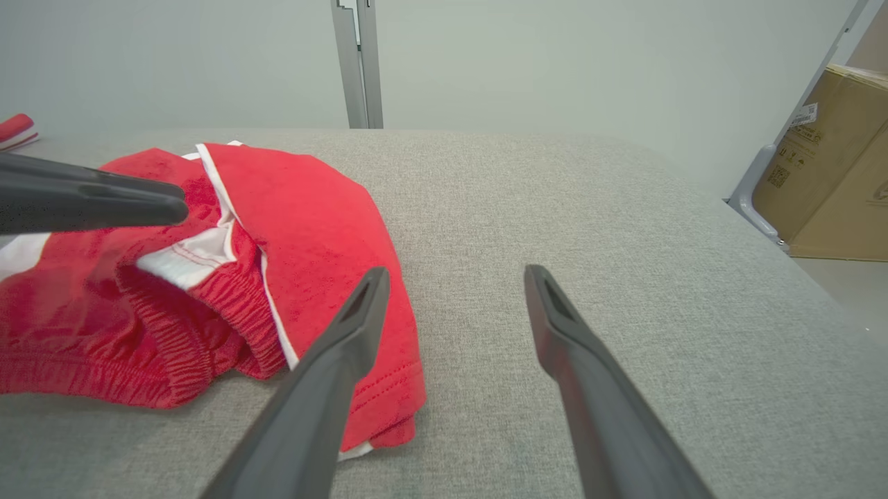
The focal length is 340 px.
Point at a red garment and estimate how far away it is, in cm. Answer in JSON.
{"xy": [140, 310], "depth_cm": 13.0}
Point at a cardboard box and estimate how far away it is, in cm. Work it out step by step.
Pixel: (821, 189)
Edges: (820, 78), (820, 257)
Span in the image = 257 - 78 = 179 px
Physical span: about 39.9 cm
Distance = focal length * physical span / span in the image = 340 * 39.9 / 179 = 75.8 cm
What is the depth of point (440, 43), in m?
0.600
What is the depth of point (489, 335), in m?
0.181
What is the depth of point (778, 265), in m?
0.244
